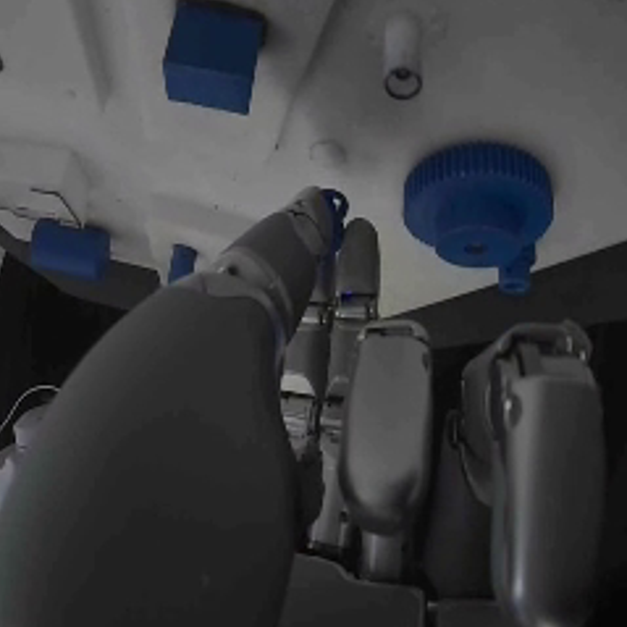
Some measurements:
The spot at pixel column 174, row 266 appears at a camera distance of 20.6cm.
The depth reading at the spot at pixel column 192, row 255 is 20.9cm.
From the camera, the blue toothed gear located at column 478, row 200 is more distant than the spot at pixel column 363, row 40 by 3.3cm.
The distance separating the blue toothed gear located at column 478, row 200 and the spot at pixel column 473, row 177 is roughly 0.9cm.
